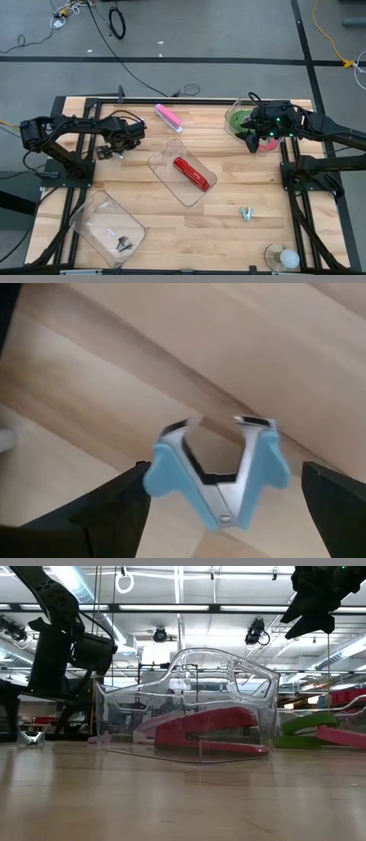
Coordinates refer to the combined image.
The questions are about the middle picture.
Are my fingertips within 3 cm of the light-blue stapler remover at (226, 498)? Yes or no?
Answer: Yes.
